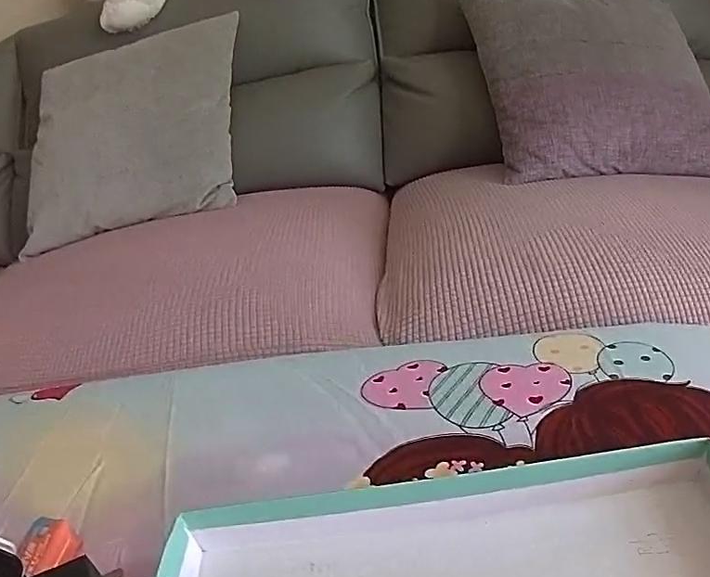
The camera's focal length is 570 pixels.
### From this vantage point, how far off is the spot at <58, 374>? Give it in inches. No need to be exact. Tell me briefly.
Close to 21 inches.

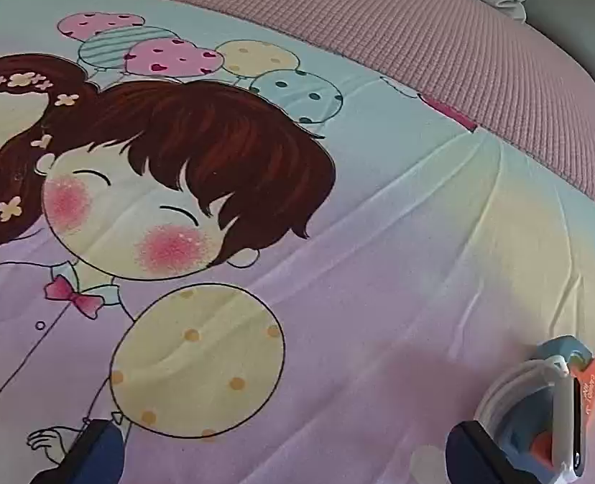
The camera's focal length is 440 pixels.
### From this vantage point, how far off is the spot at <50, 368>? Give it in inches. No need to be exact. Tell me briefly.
Close to 5 inches.

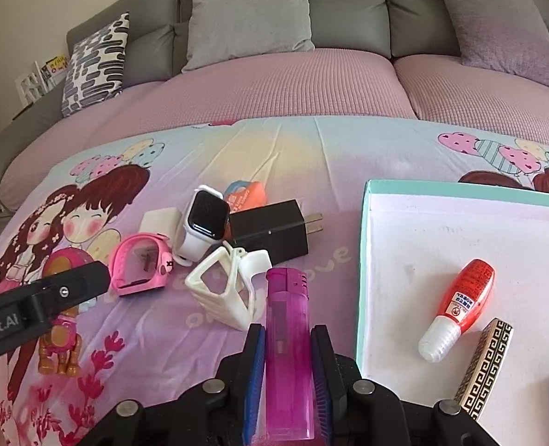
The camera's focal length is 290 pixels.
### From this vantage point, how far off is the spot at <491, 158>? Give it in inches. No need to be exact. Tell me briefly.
Close to 10 inches.

